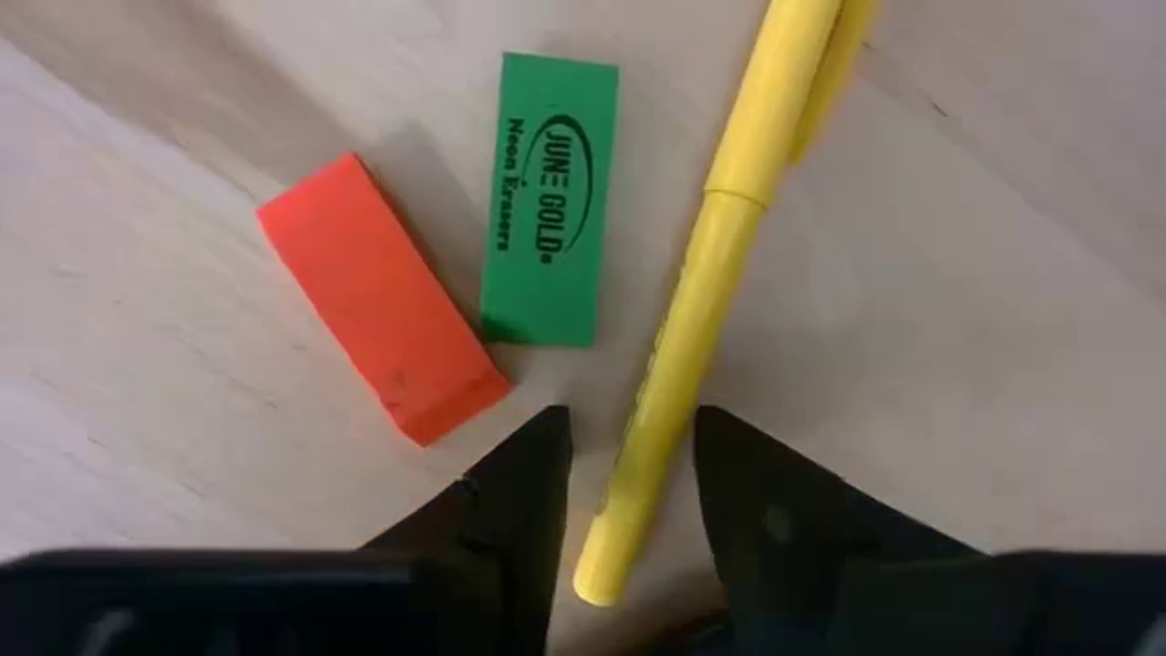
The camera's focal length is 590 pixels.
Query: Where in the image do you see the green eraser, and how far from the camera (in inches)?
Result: (545, 223), 3.8 inches
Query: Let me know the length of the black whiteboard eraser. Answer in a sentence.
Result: I can't answer that: there isn't a black whiteboard eraser in the photo.
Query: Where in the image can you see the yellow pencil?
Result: (702, 312)
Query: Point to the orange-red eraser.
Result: (379, 297)
